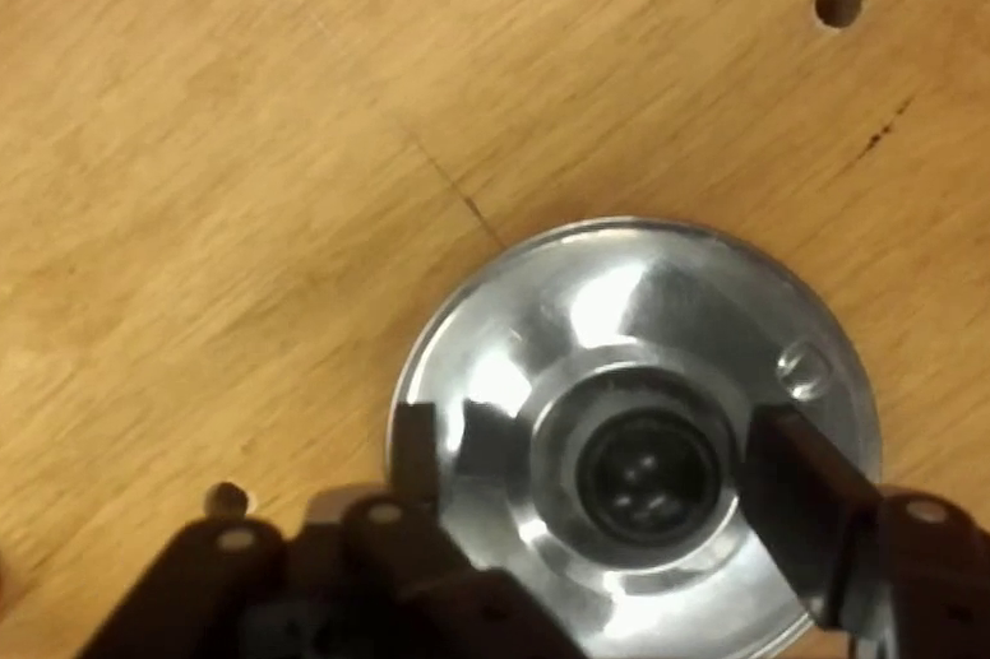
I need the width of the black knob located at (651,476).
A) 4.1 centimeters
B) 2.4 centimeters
B
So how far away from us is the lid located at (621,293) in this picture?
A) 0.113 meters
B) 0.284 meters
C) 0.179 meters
C
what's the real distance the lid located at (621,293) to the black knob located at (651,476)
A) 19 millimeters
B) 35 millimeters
B
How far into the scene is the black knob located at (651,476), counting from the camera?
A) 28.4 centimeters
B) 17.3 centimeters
B
